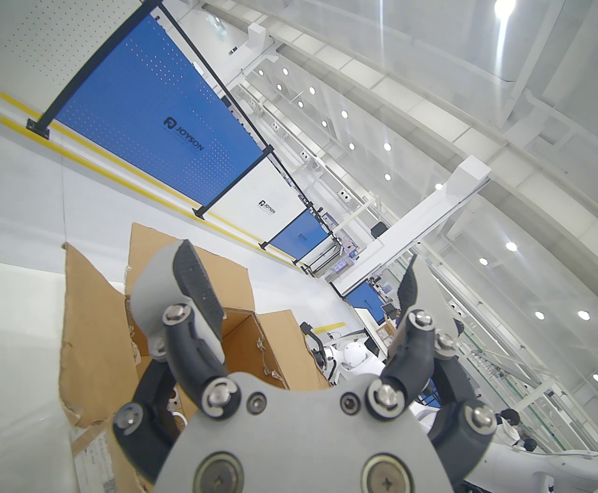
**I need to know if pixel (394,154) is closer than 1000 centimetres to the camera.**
Yes

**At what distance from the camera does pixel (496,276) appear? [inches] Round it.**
246

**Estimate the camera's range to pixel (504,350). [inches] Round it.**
236

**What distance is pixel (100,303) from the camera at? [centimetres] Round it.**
22

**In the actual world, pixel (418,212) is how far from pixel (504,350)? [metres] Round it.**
4.75

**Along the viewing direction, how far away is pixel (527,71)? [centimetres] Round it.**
354

